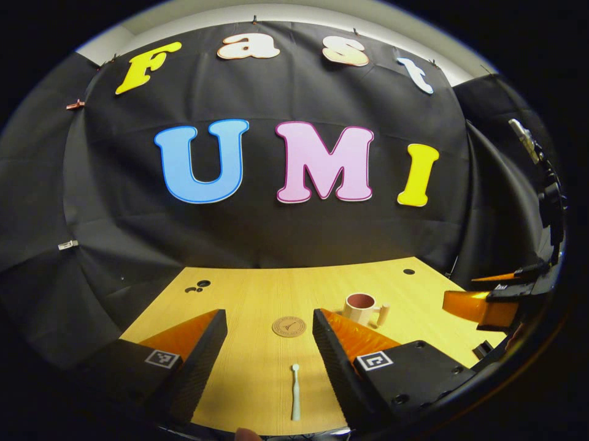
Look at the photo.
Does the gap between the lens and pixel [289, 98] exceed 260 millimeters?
Yes.
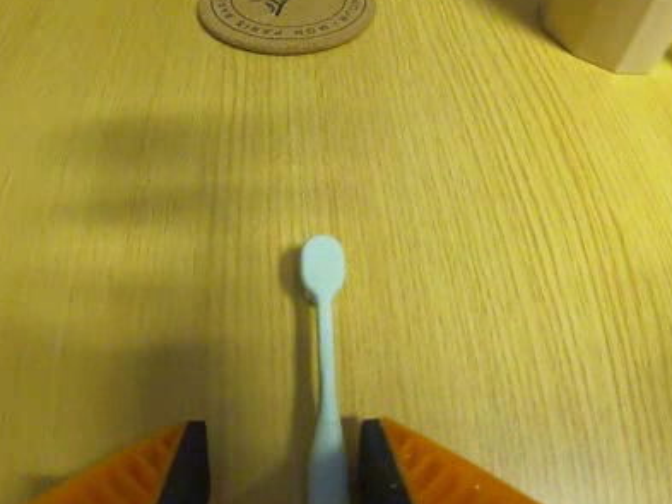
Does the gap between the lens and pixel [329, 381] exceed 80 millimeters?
Yes.
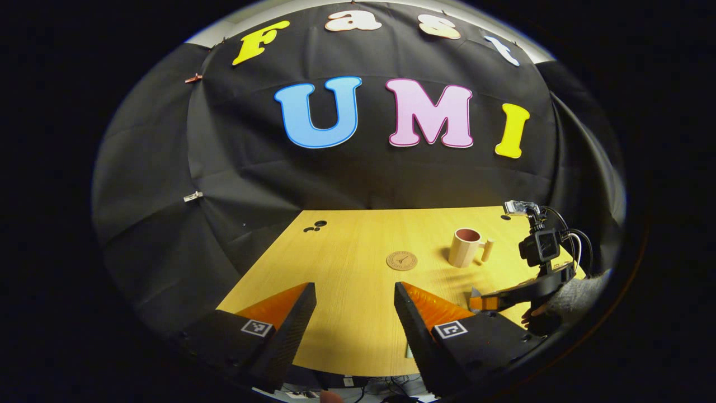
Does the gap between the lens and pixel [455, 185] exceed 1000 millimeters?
No.
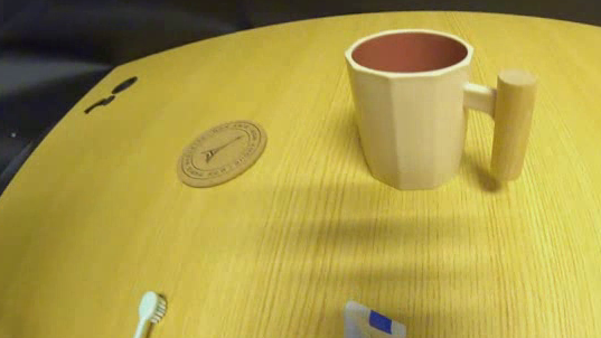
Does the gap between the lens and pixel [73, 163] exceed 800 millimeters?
No.
